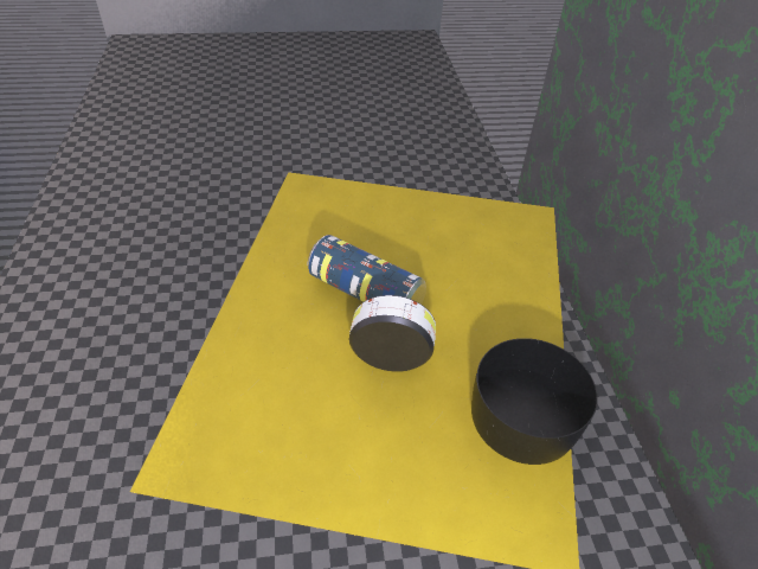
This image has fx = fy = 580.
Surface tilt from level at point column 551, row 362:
88 degrees
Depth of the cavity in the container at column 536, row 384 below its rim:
5 cm
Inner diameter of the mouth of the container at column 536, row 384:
11 cm
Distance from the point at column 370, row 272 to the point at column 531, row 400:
21 cm
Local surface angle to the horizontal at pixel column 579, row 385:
88 degrees
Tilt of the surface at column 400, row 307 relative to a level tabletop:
8 degrees
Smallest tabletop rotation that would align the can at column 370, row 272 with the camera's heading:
59 degrees
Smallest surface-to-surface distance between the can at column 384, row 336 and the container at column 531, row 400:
5 cm
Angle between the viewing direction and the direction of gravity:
45 degrees
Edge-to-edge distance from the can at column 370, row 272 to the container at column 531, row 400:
10 cm
